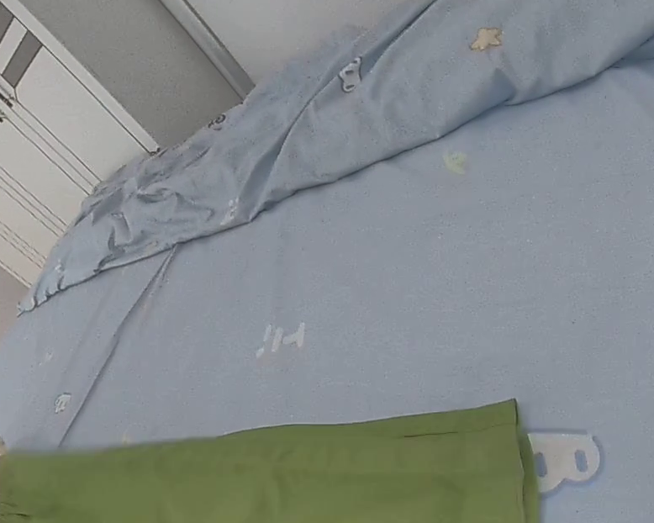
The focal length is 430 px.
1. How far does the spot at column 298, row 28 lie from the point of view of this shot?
142.4 cm
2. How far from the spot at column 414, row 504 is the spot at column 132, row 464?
21.0 cm
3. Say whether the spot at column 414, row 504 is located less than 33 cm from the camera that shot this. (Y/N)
Y
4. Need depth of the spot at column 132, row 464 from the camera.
27.8 cm
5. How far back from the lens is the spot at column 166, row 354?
45.1 cm
